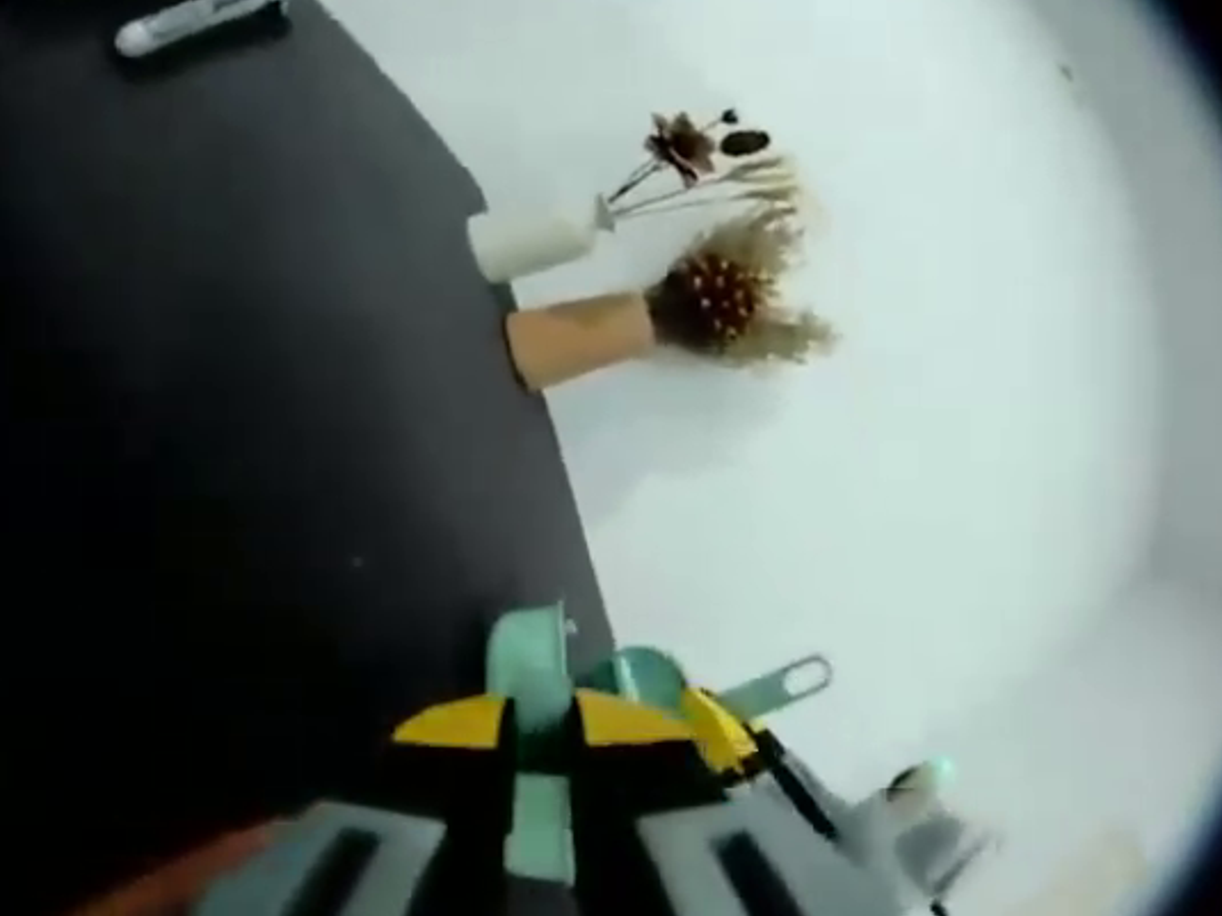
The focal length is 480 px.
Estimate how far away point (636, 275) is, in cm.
56.8
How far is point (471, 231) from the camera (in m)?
0.412
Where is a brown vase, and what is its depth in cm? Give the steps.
Location: (558, 343)
Edges: (570, 302), (590, 371)
Apparent size = √((590 - 570)² + (371 - 302)²) = 72 px
True size ≈ 7.0 cm
Distance = focal length · true size / apparent size = 480 · 7.0 / 72 = 46.7 cm
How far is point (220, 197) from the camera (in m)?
0.098
